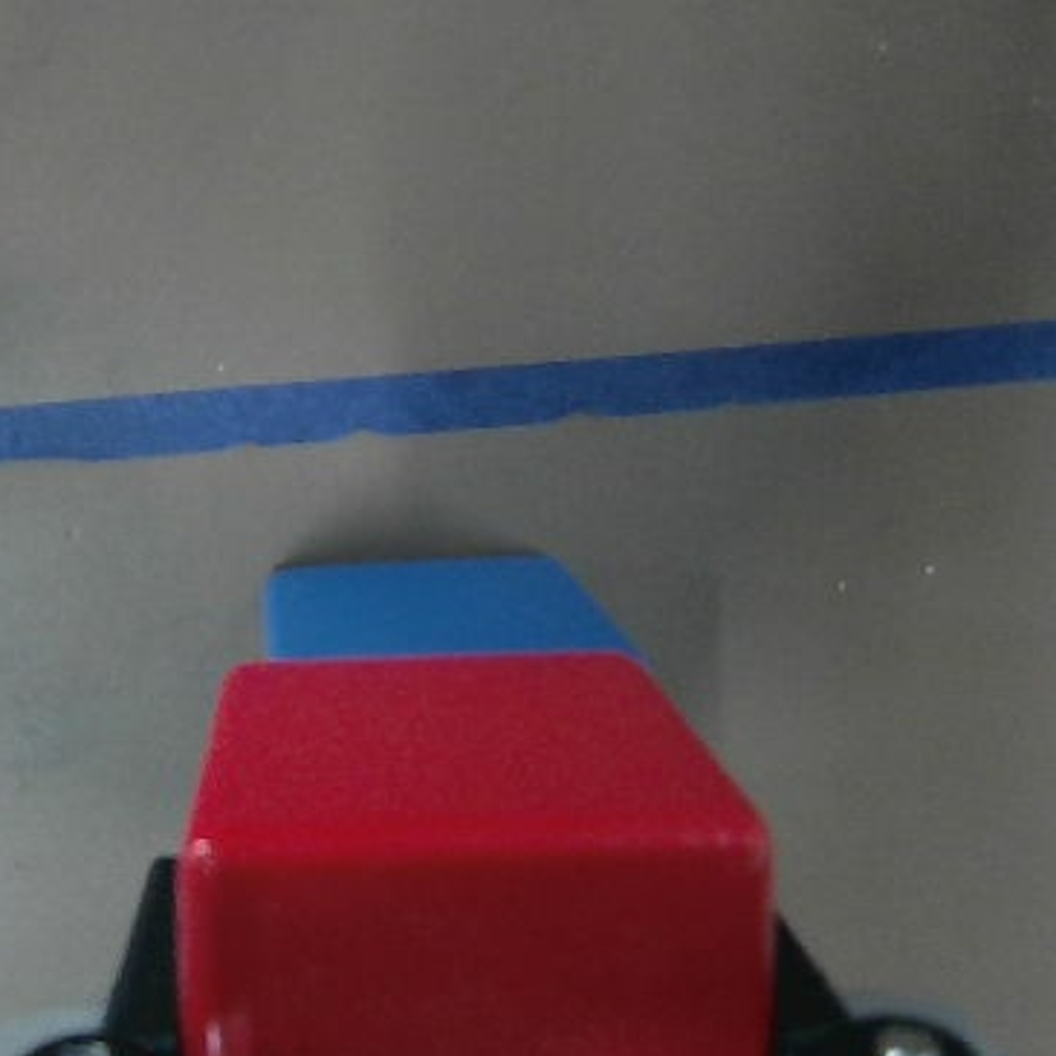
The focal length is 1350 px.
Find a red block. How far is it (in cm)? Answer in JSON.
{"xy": [475, 875], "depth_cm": 11.7}
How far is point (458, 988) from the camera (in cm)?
11.6
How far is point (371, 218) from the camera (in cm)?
20.6
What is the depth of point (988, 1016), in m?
0.24
